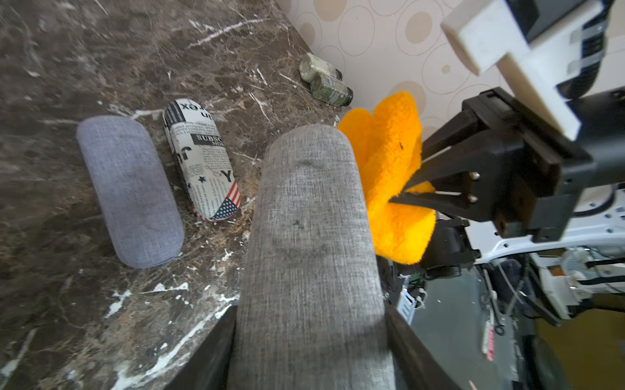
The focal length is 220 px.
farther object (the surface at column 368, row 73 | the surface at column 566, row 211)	The surface at column 368, row 73.
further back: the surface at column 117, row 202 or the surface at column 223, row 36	The surface at column 223, row 36.
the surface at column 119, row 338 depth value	0.202 m.
